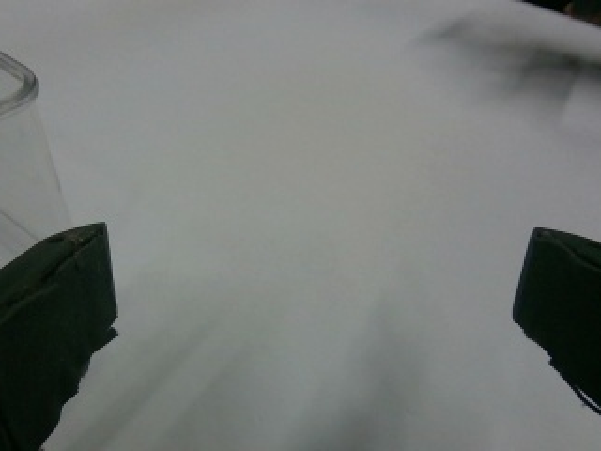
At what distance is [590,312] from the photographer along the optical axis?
2.97 inches

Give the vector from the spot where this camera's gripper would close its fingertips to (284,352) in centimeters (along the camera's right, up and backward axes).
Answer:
(-0.8, -3.6, -2.6)

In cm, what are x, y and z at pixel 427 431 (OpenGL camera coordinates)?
(4.0, -6.6, -13.2)

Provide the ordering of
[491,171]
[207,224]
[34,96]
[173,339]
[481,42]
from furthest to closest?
[481,42] → [491,171] → [34,96] → [207,224] → [173,339]

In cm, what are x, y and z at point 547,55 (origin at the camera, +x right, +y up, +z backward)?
(22.8, 15.7, -38.9)

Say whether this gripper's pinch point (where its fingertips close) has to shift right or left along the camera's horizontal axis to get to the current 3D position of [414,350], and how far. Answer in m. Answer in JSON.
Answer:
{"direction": "right", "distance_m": 0.039}

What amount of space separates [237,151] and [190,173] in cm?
3.0

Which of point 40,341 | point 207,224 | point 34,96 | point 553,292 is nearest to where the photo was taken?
point 40,341

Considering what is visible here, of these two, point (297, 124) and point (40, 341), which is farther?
point (297, 124)

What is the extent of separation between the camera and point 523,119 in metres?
0.294

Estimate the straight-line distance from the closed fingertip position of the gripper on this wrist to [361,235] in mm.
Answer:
76

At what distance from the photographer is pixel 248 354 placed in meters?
0.137

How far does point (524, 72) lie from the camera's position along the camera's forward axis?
35.3 cm

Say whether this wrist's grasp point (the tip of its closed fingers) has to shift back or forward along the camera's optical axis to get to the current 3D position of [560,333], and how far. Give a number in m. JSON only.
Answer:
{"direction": "back", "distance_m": 0.032}

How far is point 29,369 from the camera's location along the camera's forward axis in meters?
0.059

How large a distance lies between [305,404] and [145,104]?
0.179 meters

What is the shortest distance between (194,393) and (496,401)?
10.3 centimetres

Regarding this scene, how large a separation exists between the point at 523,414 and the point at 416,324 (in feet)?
0.147

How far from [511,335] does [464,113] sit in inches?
6.72

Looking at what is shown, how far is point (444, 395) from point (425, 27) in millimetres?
350

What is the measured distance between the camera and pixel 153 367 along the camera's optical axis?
0.418ft

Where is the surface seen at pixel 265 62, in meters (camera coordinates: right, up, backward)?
(-0.025, 0.113, -0.283)

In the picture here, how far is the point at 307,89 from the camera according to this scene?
267mm

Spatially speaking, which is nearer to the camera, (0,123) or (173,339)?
(173,339)

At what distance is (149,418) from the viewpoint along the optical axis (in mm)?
117

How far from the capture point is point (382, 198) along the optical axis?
20.7cm

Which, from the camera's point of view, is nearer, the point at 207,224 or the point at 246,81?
the point at 207,224
